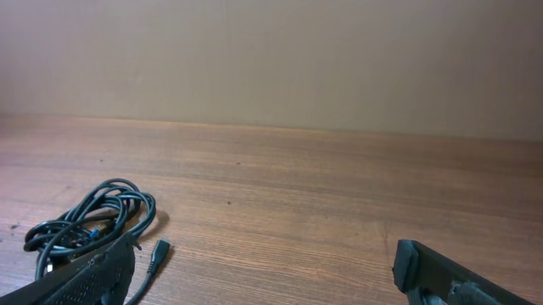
For the spot at x=413, y=142 versus the spot at x=125, y=55, the deeper object is the spot at x=125, y=55.
In camera coordinates, the spot at x=272, y=186 has a depth of 427 mm.
The spot at x=469, y=133 and the spot at x=432, y=174 are 198 mm apart.
In the real scene, the spot at x=254, y=54 and the spot at x=511, y=63 are separated by 473 mm, point to point.
